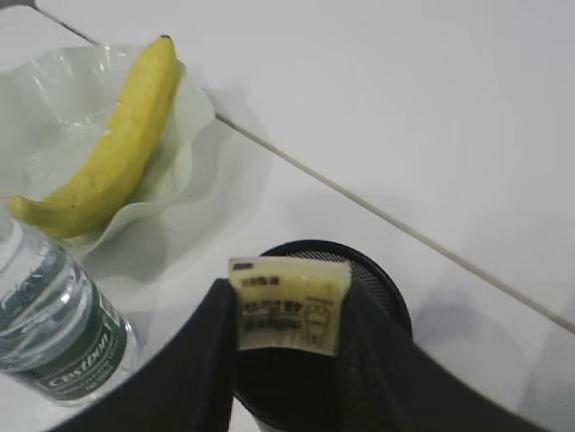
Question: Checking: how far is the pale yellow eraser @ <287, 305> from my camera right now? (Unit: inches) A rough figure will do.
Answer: The camera is 4 in from the pale yellow eraser @ <287, 305>.

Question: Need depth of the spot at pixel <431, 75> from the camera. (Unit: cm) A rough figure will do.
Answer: Its depth is about 44 cm.

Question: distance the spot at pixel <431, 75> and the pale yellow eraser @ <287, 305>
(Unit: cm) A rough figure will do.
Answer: That's roughly 39 cm.

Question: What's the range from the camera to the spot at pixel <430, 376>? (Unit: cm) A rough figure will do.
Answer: Around 7 cm.

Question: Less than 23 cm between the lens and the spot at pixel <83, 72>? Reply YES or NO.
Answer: NO.

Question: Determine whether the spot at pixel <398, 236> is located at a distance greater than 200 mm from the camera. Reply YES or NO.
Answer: YES.

